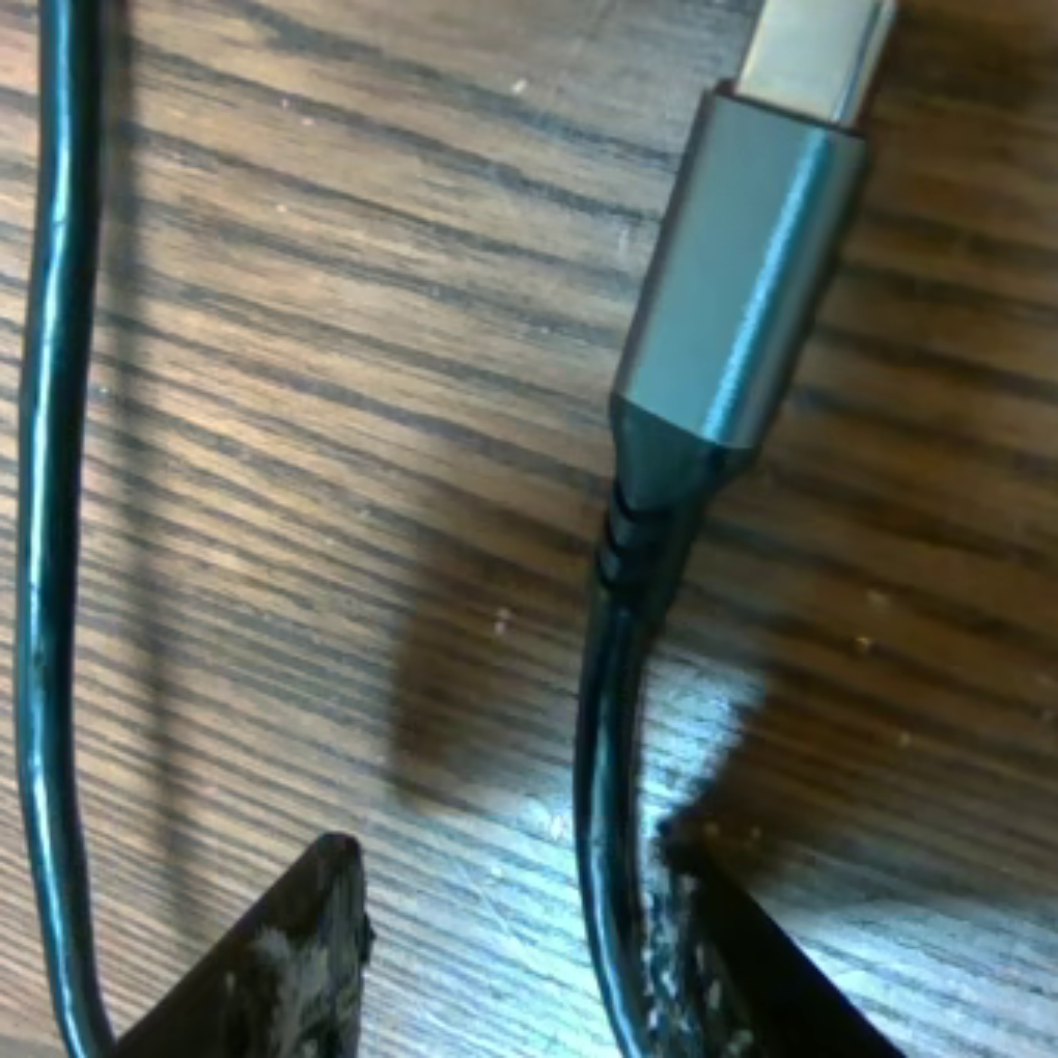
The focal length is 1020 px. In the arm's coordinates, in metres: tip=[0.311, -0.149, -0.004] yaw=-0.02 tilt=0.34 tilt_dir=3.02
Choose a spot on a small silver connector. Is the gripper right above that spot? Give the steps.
Small silver connector: pixel (823, 17)
Where the gripper would land: (528, 851)
Offset right in the image ~ 0.020 m
Offset up in the image ~ 0.073 m
Image right, in the arm's axes = (cos(yaw), sin(yaw)) = (cos(-0.02), sin(-0.02)) = (1.000, -0.020)
Image up, in the arm's axes = (-sin(yaw), cos(yaw)) = (0.020, 1.000)
Move = offset right * image right + offset up * image up = 0.020 * (1.000, -0.020) + 0.073 * (0.020, 1.000) = (0.021, 0.073) m
Goal = tip + move = (0.311, -0.149) + (0.021, 0.073) = (0.332, -0.076) m
Distance to move = sqrt(0.021**2 + 0.073**2) = 0.076 m
Lined up (within 0.02 m)? 0.076 >= 0.02, so no
